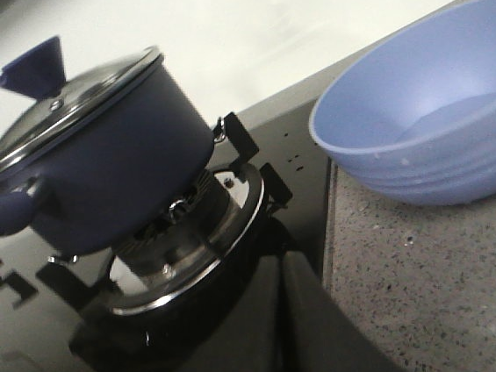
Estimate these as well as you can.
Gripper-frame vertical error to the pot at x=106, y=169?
It's 3.0 centimeters down.
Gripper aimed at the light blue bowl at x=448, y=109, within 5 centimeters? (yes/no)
no
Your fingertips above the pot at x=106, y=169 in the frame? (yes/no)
No.
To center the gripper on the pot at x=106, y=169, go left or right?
From what I can see, left.
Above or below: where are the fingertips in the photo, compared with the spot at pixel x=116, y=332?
In the photo, the fingertips are above the spot at pixel x=116, y=332.
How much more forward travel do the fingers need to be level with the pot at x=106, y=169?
I'd say 17.1 centimeters.
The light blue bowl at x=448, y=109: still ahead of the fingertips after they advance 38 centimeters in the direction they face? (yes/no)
no
